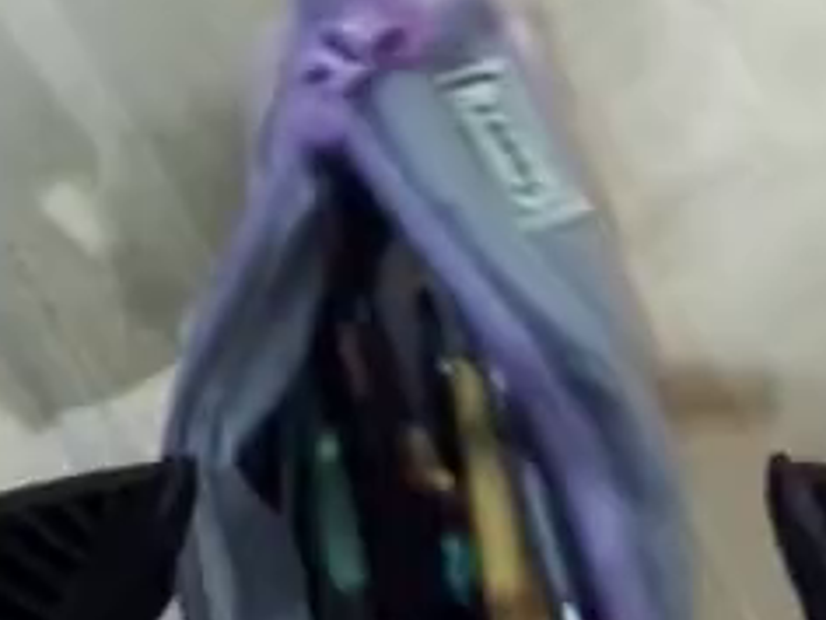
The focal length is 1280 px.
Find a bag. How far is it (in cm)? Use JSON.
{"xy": [421, 211], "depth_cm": 24.4}
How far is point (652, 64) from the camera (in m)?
0.320
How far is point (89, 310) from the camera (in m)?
0.346
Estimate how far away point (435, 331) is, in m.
0.290
